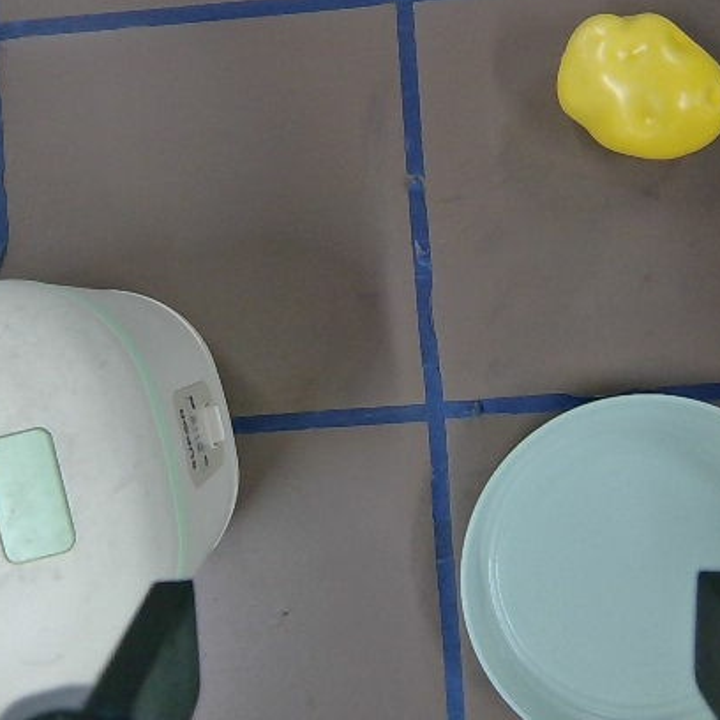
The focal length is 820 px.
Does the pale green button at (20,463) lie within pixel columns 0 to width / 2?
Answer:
yes
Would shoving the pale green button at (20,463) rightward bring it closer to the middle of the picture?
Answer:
yes
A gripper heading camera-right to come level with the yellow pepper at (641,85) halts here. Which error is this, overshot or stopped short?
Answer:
stopped short
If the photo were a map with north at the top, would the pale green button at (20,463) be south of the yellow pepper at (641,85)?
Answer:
yes
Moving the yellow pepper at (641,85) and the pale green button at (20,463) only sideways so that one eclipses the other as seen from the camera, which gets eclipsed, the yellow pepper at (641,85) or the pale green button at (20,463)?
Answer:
the yellow pepper
